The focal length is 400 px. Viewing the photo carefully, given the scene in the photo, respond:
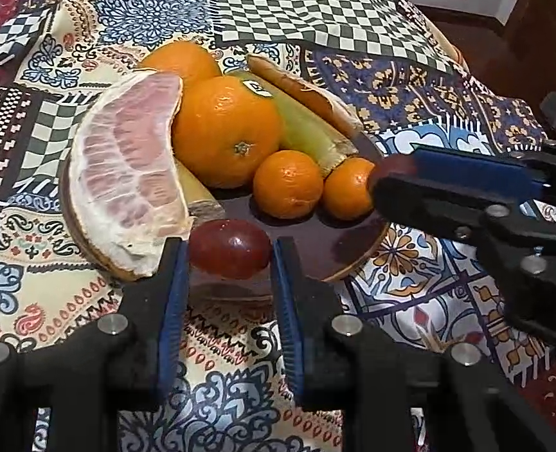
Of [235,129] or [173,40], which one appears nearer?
[235,129]

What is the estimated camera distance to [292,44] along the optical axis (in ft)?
1.066

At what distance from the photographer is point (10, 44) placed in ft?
0.770

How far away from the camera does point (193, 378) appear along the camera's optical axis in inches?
6.48

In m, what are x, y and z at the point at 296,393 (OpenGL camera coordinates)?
(0.005, -0.035, -0.078)

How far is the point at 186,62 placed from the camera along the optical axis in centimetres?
21.3

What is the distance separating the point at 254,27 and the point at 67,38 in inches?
6.94

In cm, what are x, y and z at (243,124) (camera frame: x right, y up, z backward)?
(-1.7, 5.1, -19.4)

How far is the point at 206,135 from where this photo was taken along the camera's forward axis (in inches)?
7.56

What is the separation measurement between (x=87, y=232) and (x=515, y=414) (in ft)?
0.508

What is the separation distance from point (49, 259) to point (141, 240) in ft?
0.228

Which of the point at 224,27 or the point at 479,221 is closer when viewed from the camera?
the point at 479,221

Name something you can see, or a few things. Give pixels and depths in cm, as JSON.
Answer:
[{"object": "large orange", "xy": [254, 85], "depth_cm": 19.9}]

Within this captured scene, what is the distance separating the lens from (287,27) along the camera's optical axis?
1.138ft

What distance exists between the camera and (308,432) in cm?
16.0

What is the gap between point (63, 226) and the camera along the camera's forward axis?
18.7 centimetres

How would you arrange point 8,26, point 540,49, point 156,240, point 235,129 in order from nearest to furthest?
point 156,240 < point 235,129 < point 8,26 < point 540,49

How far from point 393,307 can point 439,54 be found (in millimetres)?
343
